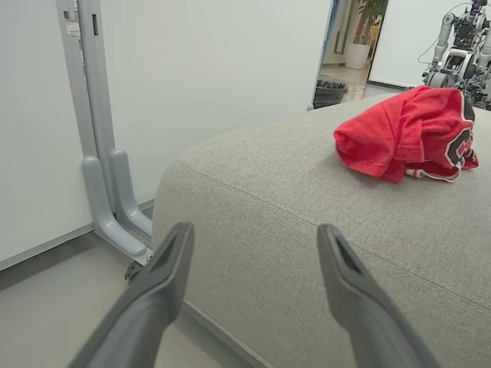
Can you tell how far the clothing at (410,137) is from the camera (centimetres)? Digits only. 32.0
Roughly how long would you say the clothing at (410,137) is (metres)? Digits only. 0.153
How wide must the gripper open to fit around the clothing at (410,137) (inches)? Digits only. 3.7
